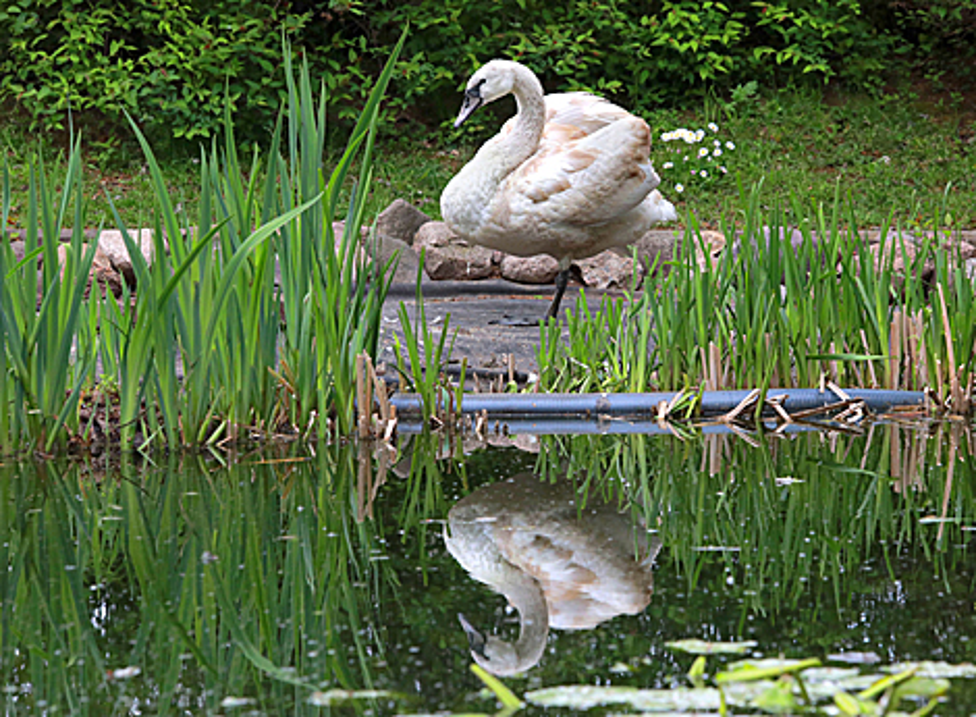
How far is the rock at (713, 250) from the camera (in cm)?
1483.6
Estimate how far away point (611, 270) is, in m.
14.656
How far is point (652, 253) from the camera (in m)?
15.660
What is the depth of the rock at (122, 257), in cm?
1368.0
